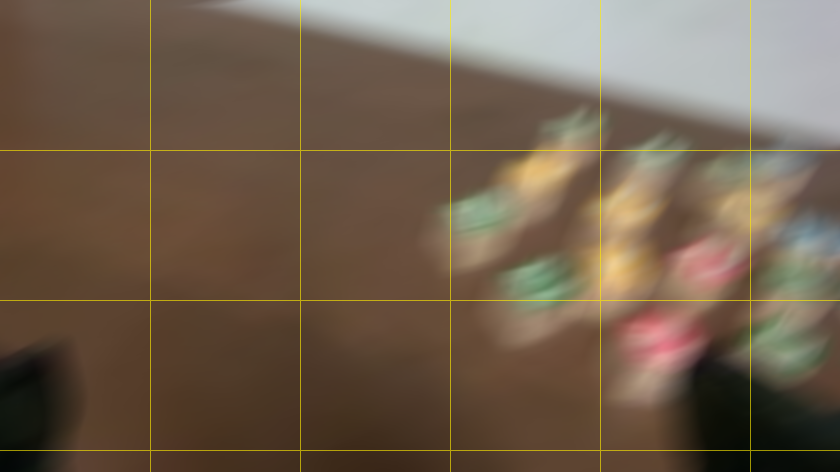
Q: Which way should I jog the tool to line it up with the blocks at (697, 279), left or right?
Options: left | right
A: right
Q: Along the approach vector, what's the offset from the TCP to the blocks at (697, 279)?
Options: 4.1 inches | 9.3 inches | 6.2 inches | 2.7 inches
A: 9.3 inches
